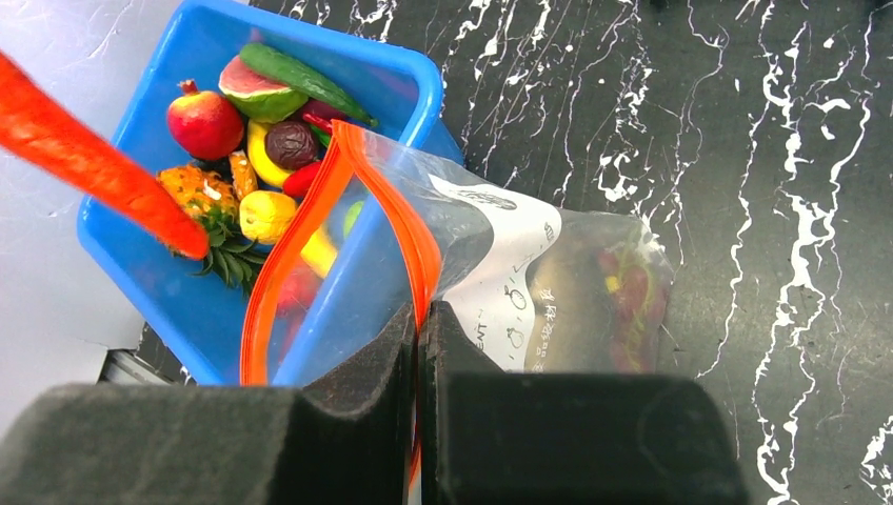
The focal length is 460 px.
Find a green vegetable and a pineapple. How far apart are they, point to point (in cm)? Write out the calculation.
Green vegetable: pixel (264, 60), depth ≈ 45.3 cm
Pineapple: pixel (196, 188), depth ≈ 49.8 cm
Gap in the image plane ≈ 15.3 cm
Depth gap = 49.8 − 45.3 = 4.5 cm
Straight-line distance = √(gap in the image plane² + depth gap²) = √(15.3² + 4.5²) = 15.9 cm
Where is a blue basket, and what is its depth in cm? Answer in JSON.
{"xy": [194, 310], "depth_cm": 44.4}
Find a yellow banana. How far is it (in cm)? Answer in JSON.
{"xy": [274, 174], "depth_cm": 51.1}
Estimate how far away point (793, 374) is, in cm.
29.3
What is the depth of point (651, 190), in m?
0.356
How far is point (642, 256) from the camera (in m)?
0.347
